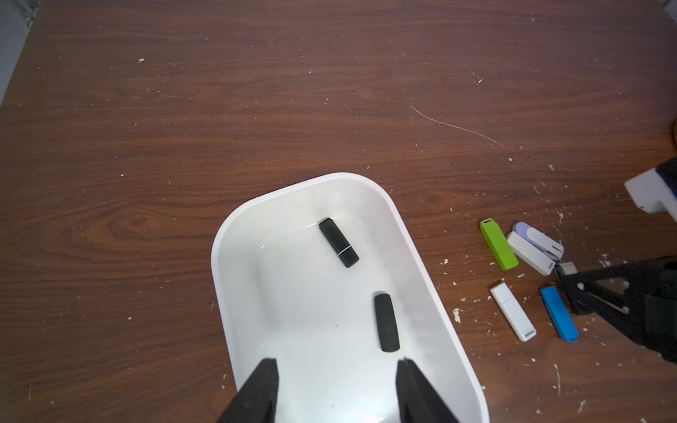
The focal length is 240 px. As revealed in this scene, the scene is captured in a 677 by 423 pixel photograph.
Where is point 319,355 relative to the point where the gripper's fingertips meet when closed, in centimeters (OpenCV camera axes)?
(-1.9, 6.9, 13.7)

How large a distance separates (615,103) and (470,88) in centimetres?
24.6

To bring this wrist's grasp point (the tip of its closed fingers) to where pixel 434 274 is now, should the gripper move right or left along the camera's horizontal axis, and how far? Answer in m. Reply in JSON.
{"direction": "right", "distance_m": 0.108}

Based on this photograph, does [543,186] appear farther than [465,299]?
Yes

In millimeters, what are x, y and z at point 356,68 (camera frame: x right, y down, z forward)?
(28, -223, 362)

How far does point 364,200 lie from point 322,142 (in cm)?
11.3

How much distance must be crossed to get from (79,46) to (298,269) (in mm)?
439

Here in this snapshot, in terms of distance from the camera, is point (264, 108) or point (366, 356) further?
point (264, 108)

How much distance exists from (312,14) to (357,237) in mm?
367

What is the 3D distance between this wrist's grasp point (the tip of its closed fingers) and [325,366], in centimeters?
15.5

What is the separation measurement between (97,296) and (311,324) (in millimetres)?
217

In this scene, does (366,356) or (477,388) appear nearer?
(477,388)

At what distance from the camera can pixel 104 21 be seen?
1.170 feet

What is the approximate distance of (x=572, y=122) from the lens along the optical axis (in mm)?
363

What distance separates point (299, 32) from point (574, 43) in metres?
0.487

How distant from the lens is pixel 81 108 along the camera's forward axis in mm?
306

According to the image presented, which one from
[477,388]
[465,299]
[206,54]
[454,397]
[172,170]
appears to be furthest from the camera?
[206,54]

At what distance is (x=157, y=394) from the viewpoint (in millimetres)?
215

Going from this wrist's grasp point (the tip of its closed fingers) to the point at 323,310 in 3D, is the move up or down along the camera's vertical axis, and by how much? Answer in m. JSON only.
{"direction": "down", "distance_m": 0.032}

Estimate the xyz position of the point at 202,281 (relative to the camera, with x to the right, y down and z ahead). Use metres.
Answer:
(-0.142, 0.056, 0.248)

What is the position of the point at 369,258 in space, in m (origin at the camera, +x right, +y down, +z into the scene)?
(0.035, 0.035, 0.266)

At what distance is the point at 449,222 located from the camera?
0.292 meters

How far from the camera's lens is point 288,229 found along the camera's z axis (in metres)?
0.265

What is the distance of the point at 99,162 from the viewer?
284 mm

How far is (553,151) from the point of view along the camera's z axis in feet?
1.121

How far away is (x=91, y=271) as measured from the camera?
0.244 m

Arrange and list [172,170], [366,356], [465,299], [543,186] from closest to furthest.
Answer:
[366,356] → [465,299] → [172,170] → [543,186]
